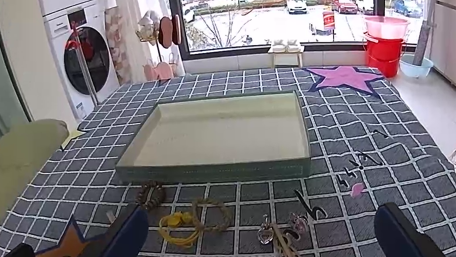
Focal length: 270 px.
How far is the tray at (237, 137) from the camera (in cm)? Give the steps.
Real size ≈ 30.3 cm
Edges: (127, 145), (306, 133)
Size in pixels = √((306 − 127)² + (145 − 133)²) = 179 px
Distance from the camera = focal length × real size ÷ size in pixels = 270 × 30.3 ÷ 179 = 45.7 cm
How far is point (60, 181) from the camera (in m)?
0.385
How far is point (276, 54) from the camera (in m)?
2.089
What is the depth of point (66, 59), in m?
1.355
